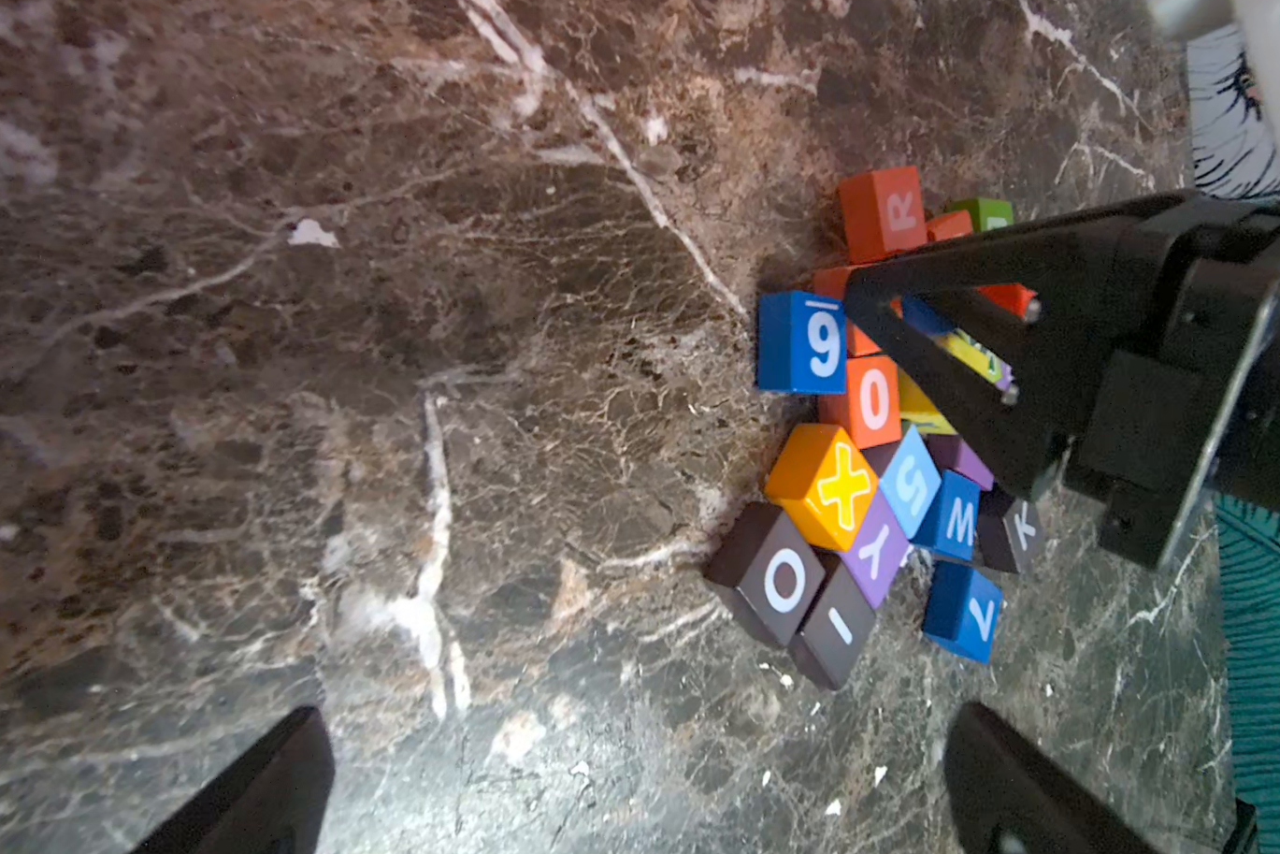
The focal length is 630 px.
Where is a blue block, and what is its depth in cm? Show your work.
Location: (803, 333)
Edges: (802, 393), (803, 292)
Size in pixels = sqrt((803 - 802)^2 + (393 - 292)^2) = 101 px
Actual size ≈ 3.0 cm
Depth = focal length * actual size / size in pixels = 630 * 3.0 / 101 = 18.7 cm
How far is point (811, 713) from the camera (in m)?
0.223
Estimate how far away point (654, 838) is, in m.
0.182
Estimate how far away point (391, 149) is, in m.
0.144
